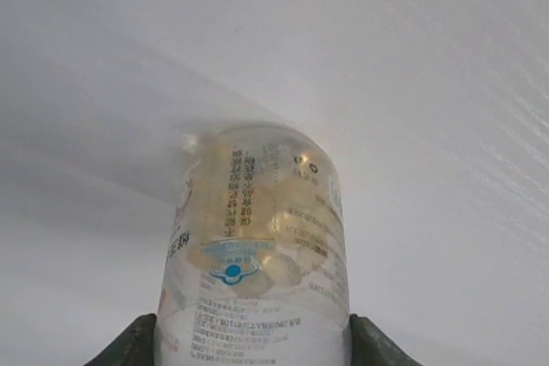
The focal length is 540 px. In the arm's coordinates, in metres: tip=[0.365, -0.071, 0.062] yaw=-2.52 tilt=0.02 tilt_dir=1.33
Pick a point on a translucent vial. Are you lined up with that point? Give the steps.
Translucent vial: at (253, 330)
Spot straight below the gripper: (258, 323)
Gap right in the image ≈ -0.001 m
Gap up in the image ≈ 0.025 m
Image right, in the arm's axes = (cos(yaw), sin(yaw)) = (cos(-2.52), sin(-2.52)) = (-0.813, -0.582)
Image up, in the arm's axes = (-sin(yaw), cos(yaw)) = (0.582, -0.813)
Move = gap right × image right + gap up × image up = -0.001 × (-0.813, -0.582) + 0.025 × (0.582, -0.813) = (0.015, -0.020) m
New position = tip + move = (0.365, -0.071) + (0.015, -0.020) = (0.380, -0.091) m
Distance to move = √(0.015² + (-0.020)²) = 0.025 m
Lined up (within 0.02 m)? 0.025 ≥ 0.02, so no
